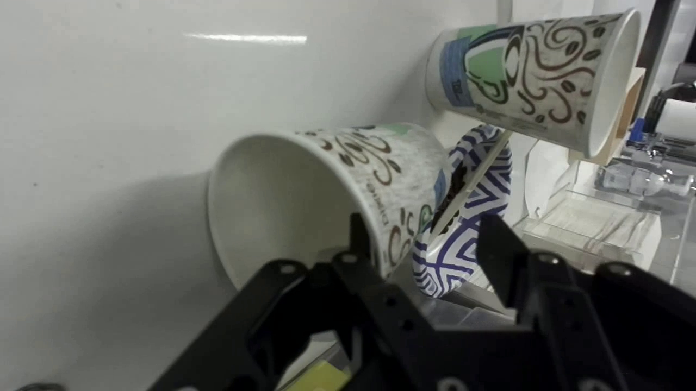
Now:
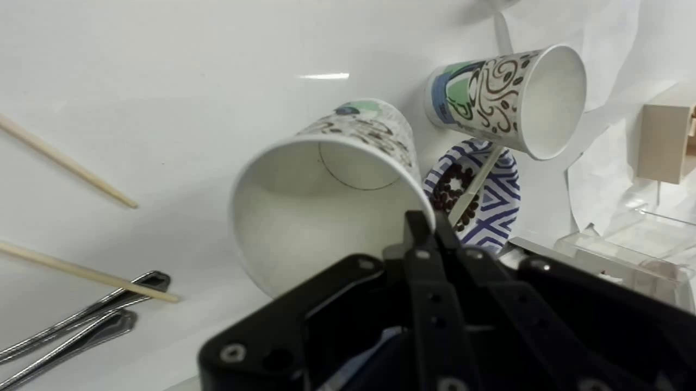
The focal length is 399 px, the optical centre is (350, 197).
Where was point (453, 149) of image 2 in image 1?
[464, 139]
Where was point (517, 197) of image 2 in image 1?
[508, 192]
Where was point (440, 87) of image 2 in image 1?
[454, 58]
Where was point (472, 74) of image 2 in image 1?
[508, 42]
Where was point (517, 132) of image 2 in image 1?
[582, 124]
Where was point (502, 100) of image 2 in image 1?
[564, 80]
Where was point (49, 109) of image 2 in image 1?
out of view
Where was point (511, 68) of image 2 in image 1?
[576, 37]
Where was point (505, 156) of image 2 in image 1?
[507, 146]
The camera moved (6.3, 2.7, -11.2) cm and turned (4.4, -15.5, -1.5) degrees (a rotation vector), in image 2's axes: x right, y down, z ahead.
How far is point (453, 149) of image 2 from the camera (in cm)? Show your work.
Match in image 1: (464, 139)
Lens distortion: small
Without the rotation = (464, 139) rotated by (-4.4, 15.5, 1.5) degrees = (594, 170)
Shift in x = 594 − 453 = 141 px
Pixels from centre = 594 − 350 = 244 px
Depth = (focal length × move right − pixels from centre × move ahead) / shift = (399 × 6.3 − 244 × (-11.2)) / 141 = (2513.7 − (-2732.8)) / 141 = 5246.5 / 141 = 37.2 cm
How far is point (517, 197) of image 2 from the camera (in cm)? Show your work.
Match in image 1: (508, 192)
Lens distortion: small
Without the rotation = (508, 192) rotated by (-4.4, 15.5, 1.5) degrees = (652, 231)
Shift in x = 652 − 517 = 135 px
Pixels from centre = 652 − 350 = 302 px
Depth = (focal length × move right − pixels from centre × move ahead) / shift = (399 × 6.3 − 302 × (-11.2)) / 135 = (2513.7 − (-3382.4)) / 135 = 5896.1 / 135 = 43.7 cm
